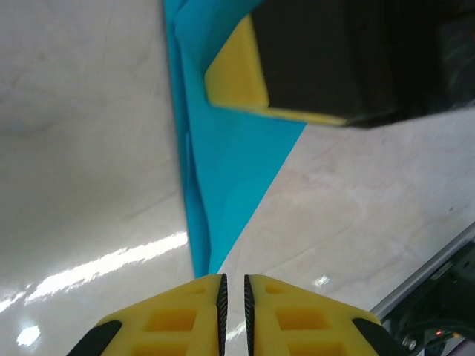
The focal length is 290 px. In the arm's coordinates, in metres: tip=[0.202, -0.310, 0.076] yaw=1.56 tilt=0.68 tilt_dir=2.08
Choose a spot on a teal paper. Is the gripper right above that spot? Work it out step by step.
Teal paper: pixel (233, 151)
Going straight down, the gripper lands at: (163, 238)
Error right in the picture ≈ 0.040 m
Error up in the picture ≈ 0.040 m
Picture right, in the arm's axes = (cos(yaw), sin(yaw)) = (cos(1.56), sin(1.56)) = (0.011, 1.000)
Picture up, in the arm's axes = (-sin(yaw), cos(yaw)) = (-1.000, 0.011)
Move = error right × picture right + error up × picture up = 0.040 × (0.011, 1.000) + 0.040 × (-1.000, 0.011) = (-0.040, 0.040) m
New position = tip + move = (0.202, -0.310) + (-0.040, 0.040) = (0.162, -0.270) m
Distance to move = √((-0.040)² + 0.040²) = 0.057 m
Lined up (within 0.02 m)? 0.057 ≥ 0.02, so no
